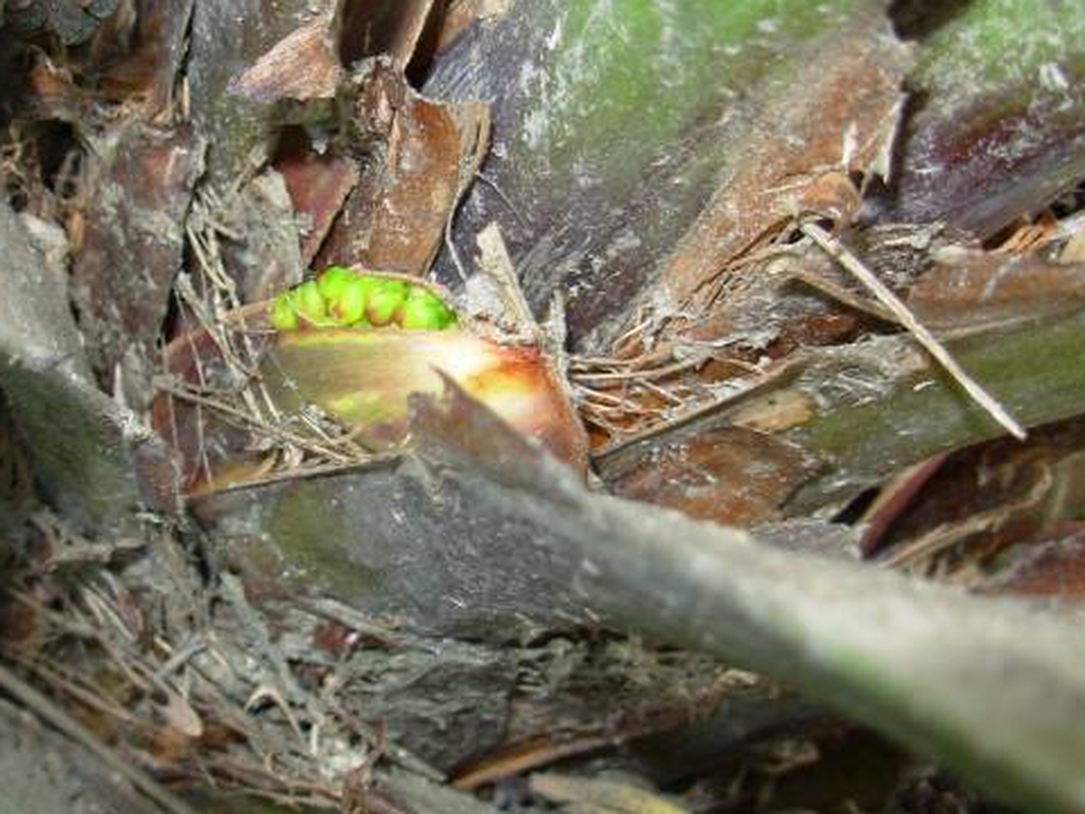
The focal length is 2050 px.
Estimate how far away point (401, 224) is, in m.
0.536
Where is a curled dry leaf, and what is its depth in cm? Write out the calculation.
Pixel: (405, 175)
Opposite edges: (378, 267), (428, 100)
Span in pixels = √((428 - 378)² + (267 - 100)²) = 174 px
Real span ≈ 4.5 cm
Distance = focal length · real span / span in pixels = 2050 · 4.5 / 174 = 53.0 cm
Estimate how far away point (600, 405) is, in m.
0.534
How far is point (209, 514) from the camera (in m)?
0.563
